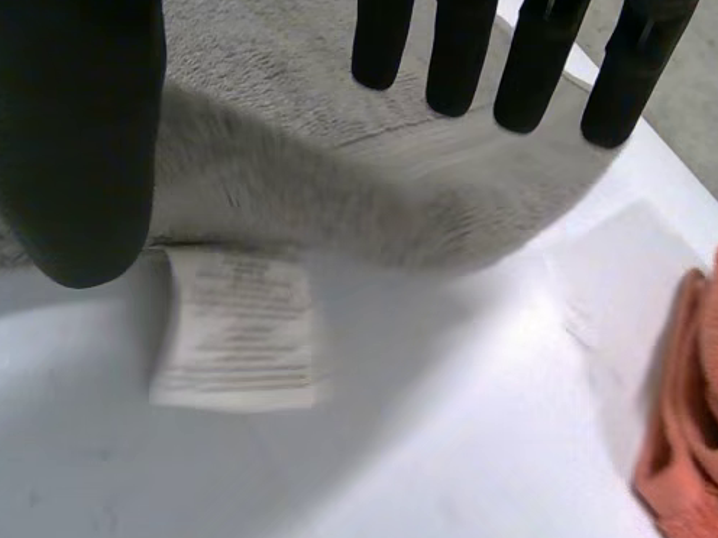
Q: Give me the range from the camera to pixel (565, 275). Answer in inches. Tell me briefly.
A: Along the camera's viewing axis, pixel (565, 275) is 11 inches out.
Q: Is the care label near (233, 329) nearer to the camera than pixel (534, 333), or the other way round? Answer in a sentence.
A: Measured from the camera, the closer of pixel (534, 333) and the care label near (233, 329) is the care label near (233, 329).
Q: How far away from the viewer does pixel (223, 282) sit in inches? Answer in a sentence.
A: Relative to the camera, pixel (223, 282) sits at a depth of 6 inches.
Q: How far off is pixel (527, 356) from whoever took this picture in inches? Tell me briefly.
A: Looking through the camera, pixel (527, 356) is about 9 inches away.
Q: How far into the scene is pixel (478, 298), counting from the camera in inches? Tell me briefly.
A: The distance between the lens and pixel (478, 298) is 9 inches.
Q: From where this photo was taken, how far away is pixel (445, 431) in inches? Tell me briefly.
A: Looking through the camera, pixel (445, 431) is about 7 inches away.
